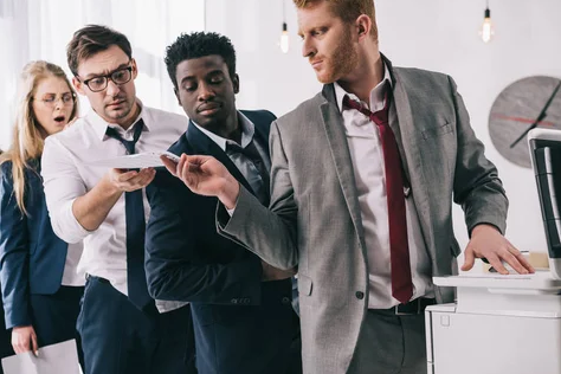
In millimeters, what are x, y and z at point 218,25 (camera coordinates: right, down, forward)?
(-442, -1150, 4810)

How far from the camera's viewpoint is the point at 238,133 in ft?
7.48

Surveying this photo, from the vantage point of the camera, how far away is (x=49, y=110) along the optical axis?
268 centimetres

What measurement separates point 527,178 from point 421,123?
3307 millimetres

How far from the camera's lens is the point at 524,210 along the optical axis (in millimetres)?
4636

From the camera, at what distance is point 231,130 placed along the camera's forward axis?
225cm

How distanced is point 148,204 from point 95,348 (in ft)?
1.70

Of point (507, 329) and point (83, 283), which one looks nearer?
point (507, 329)

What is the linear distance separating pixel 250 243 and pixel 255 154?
26.8 inches

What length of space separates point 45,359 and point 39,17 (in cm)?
162

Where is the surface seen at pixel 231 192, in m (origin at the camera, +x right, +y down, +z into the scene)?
(-0.12, 0.01, 1.59)

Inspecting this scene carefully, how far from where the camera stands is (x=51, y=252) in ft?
8.40

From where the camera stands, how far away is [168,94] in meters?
3.76

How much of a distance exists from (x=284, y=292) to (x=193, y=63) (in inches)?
32.0

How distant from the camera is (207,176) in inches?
63.6

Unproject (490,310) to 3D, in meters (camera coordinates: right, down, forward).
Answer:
(0.42, 0.25, 1.33)

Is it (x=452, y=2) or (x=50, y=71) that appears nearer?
(x=50, y=71)

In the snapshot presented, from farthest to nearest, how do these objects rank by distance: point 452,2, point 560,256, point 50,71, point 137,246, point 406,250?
point 452,2 > point 50,71 > point 137,246 > point 406,250 > point 560,256

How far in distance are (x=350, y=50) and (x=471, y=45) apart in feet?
11.0

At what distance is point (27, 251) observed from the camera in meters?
2.58

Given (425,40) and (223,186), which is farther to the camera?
(425,40)

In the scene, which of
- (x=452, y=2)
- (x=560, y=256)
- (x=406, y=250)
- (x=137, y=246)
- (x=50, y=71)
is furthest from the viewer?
(x=452, y=2)

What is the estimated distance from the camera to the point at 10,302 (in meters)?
2.54
